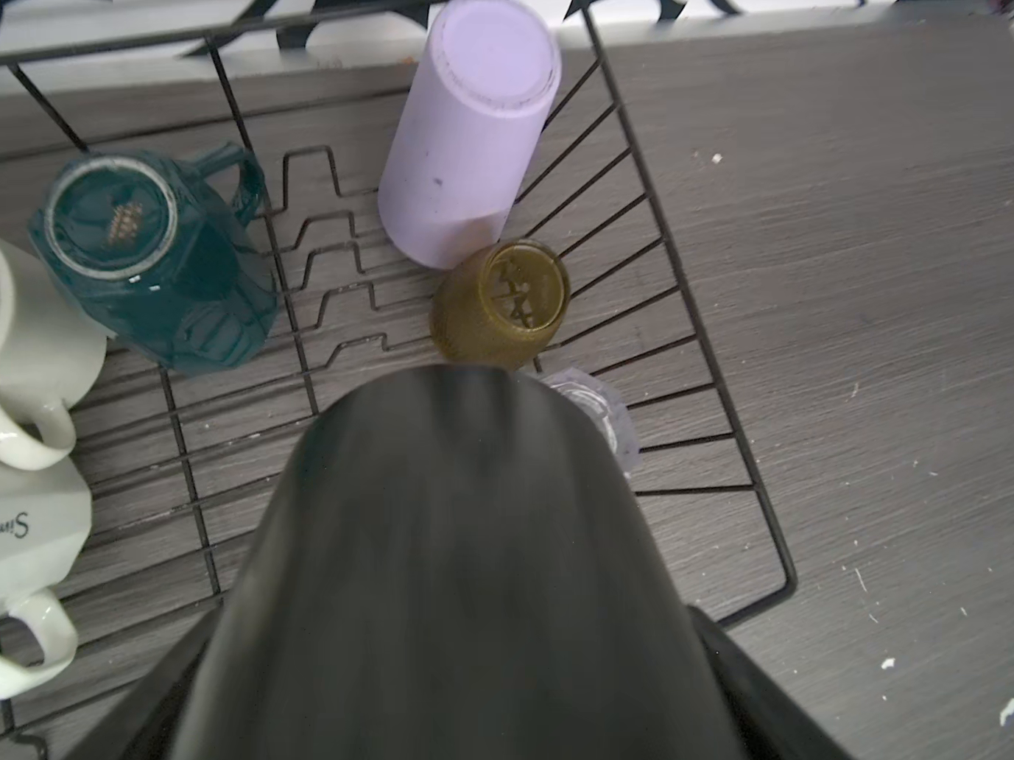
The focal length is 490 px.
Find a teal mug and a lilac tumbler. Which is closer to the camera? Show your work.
Teal mug: at (138, 237), depth: about 18.5 cm
Lilac tumbler: at (492, 65), depth: about 20.5 cm
Comparison: 18.5 < 20.5
Answer: teal mug
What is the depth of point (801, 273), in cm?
41.5
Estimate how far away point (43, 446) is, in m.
0.23
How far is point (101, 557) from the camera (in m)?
0.28
